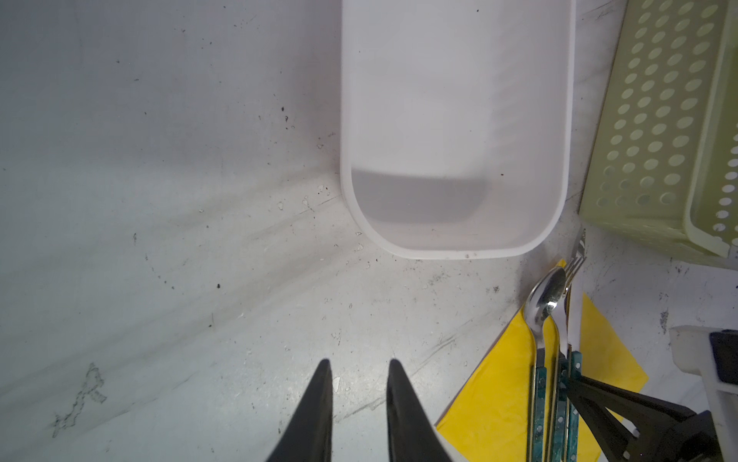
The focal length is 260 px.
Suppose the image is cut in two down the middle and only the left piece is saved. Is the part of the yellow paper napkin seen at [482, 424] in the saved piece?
No.
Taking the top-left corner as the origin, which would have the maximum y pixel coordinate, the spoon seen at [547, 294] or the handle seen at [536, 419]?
The handle.
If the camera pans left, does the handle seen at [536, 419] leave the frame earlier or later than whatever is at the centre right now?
Earlier.
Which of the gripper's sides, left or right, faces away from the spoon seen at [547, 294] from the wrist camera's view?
Left.
